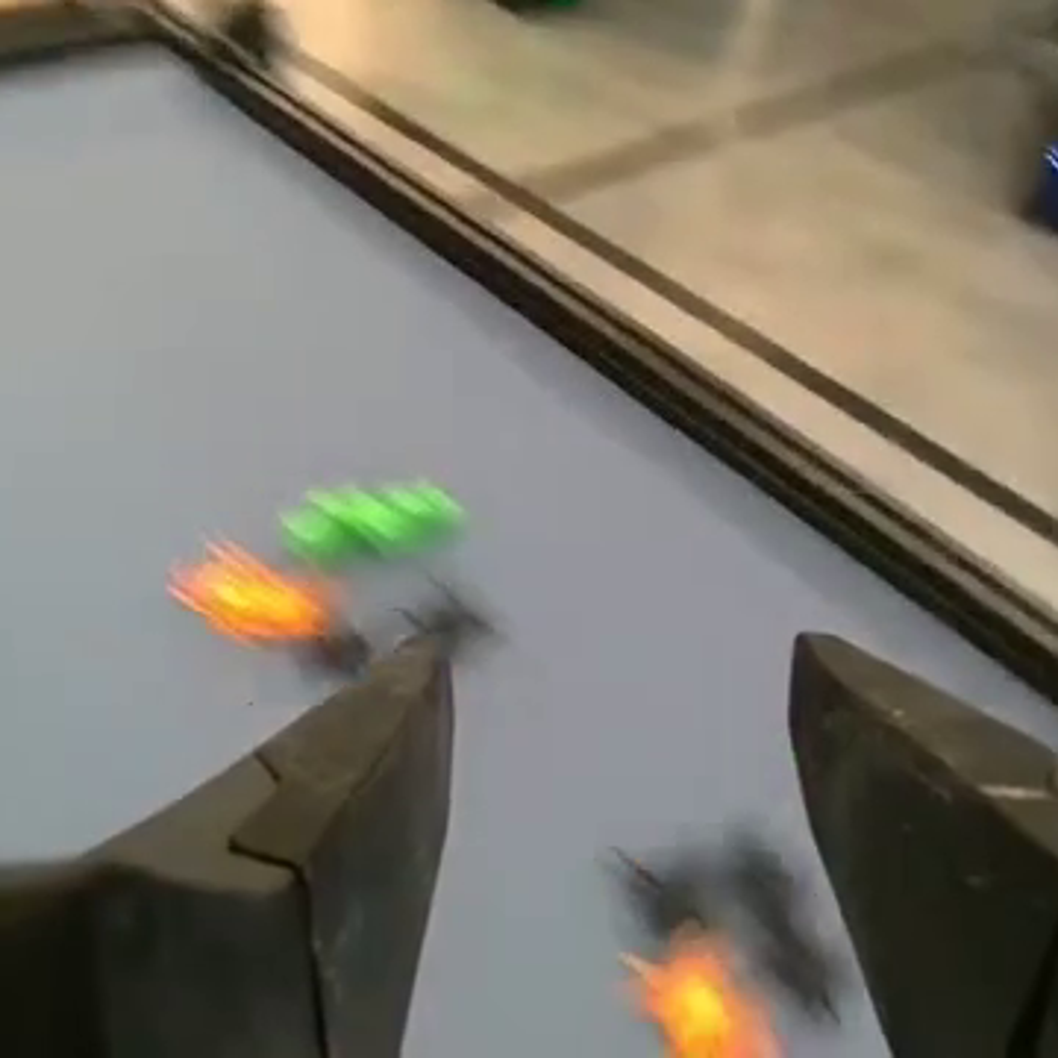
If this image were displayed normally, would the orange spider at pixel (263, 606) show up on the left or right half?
left
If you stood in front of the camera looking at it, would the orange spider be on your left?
no
